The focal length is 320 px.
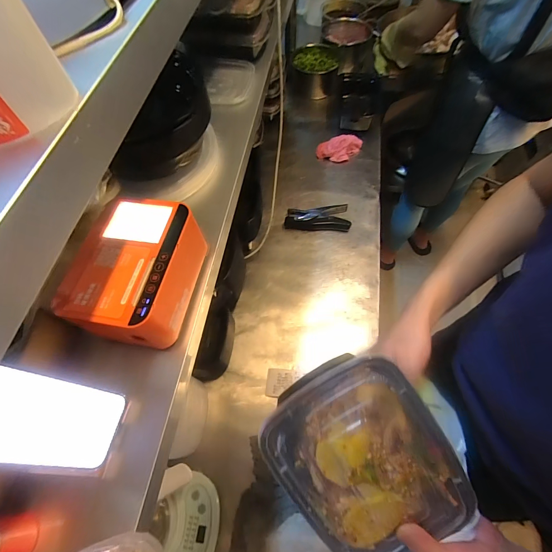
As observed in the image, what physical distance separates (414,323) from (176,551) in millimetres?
526

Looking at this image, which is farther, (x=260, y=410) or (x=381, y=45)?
(x=381, y=45)

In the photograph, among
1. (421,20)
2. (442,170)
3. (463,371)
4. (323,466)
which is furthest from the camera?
(442,170)

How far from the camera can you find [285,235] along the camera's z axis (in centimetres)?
85.4

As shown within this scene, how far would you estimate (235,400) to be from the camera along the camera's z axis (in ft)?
2.10

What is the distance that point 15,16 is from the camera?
151mm

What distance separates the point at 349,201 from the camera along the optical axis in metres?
0.90

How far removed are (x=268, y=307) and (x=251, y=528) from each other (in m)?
0.41

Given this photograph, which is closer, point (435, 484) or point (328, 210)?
point (435, 484)

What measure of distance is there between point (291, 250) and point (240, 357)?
0.987 feet

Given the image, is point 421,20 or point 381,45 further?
point 381,45

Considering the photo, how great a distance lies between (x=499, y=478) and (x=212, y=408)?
46.3 centimetres

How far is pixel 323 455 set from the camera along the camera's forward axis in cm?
27.9

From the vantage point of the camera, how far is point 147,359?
0.40 metres

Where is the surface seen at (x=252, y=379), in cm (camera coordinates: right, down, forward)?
(-4.9, 21.5, 66.8)

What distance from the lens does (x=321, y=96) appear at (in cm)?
113.5

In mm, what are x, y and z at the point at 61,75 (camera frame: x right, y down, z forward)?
(-120, -112, 179)

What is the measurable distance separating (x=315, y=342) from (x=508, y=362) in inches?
15.19

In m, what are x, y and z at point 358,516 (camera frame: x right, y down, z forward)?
(0.074, 0.215, 0.287)

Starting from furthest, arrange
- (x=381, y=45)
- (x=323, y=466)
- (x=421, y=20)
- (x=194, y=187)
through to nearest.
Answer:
1. (x=381, y=45)
2. (x=421, y=20)
3. (x=194, y=187)
4. (x=323, y=466)

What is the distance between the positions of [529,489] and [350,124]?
1.01 metres

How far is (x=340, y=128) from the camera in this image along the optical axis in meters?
1.04

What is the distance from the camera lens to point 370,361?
0.890ft
